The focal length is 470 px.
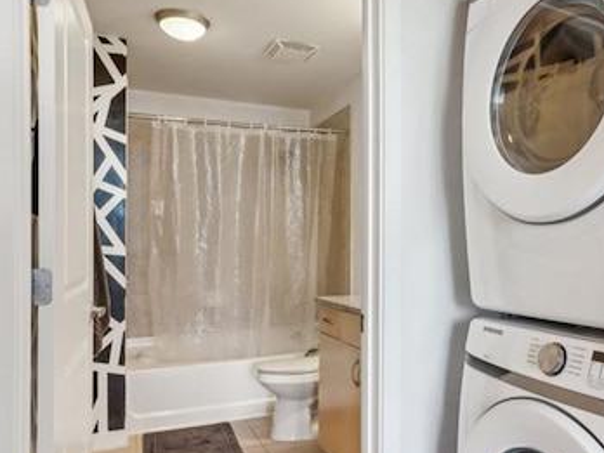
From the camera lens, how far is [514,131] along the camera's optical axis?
3.40ft

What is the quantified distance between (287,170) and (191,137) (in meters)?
0.66

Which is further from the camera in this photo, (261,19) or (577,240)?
(261,19)

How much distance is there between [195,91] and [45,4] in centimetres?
254

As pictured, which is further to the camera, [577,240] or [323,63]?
[323,63]

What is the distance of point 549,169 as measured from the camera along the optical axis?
0.91 meters

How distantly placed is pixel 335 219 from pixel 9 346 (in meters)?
2.69

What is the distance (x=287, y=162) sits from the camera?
3.49m

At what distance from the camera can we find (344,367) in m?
1.92

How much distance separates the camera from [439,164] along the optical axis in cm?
130

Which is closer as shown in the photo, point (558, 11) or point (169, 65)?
point (558, 11)

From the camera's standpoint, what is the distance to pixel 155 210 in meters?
3.27

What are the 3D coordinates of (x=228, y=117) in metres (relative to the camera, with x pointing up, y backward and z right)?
(0.83, -3.87, -0.53)

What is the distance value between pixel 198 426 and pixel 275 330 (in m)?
0.79

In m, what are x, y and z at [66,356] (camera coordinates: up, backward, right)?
(-0.34, -1.30, -0.59)

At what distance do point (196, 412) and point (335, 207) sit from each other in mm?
1684

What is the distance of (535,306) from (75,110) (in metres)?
1.33

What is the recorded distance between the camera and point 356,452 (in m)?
1.80

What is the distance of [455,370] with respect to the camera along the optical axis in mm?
1271

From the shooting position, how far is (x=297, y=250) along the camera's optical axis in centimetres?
346

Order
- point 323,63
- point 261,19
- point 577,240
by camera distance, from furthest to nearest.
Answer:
point 323,63
point 261,19
point 577,240

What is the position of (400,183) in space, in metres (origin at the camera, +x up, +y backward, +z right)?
(0.11, -1.26, 0.27)

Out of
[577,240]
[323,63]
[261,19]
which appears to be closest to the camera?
[577,240]
